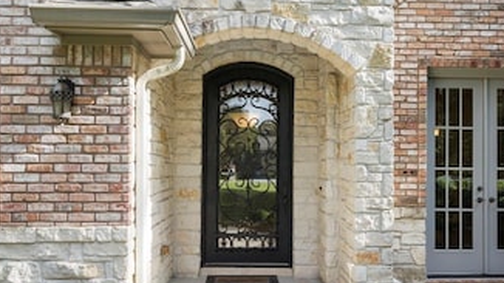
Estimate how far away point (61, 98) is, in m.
4.223
